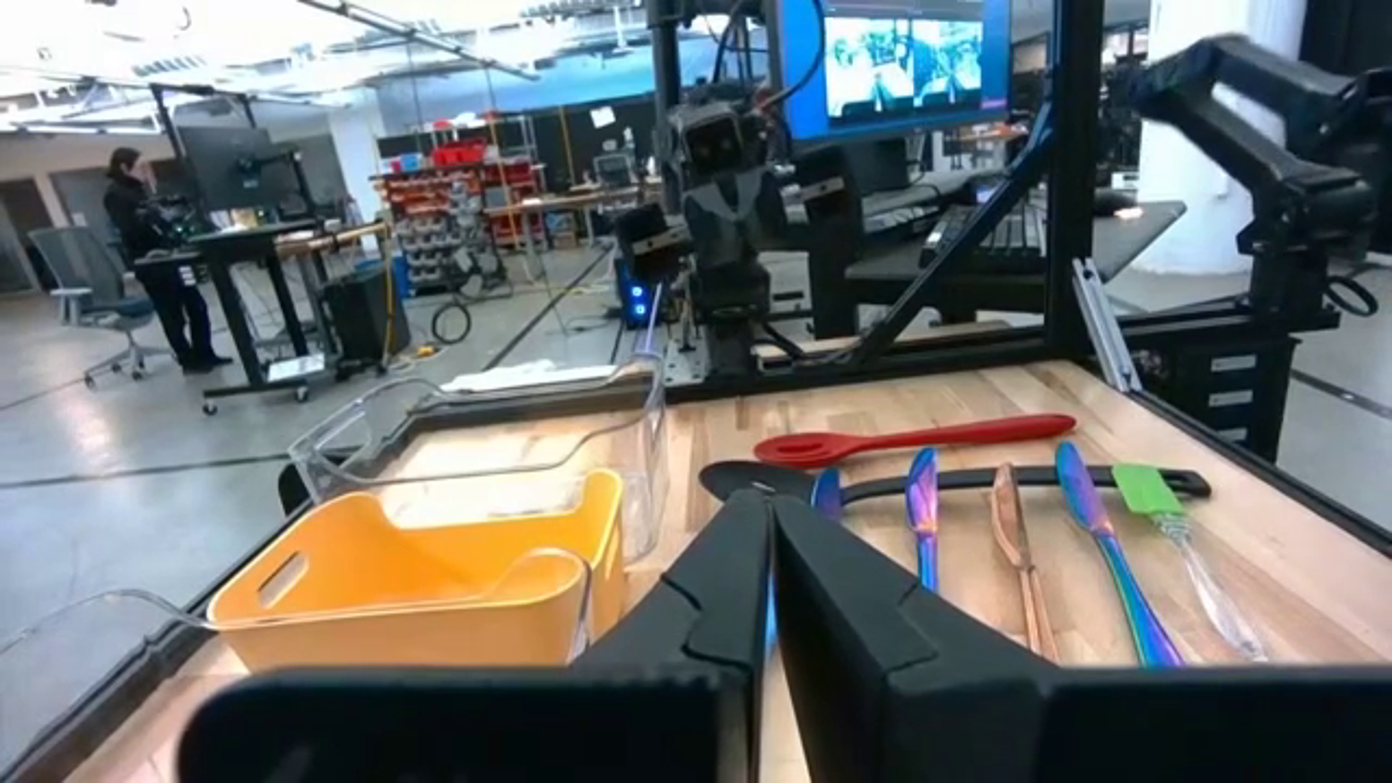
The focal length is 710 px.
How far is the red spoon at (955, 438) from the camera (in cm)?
57.5
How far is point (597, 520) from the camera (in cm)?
44.2
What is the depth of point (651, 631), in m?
0.064
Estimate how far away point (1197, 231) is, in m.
3.195
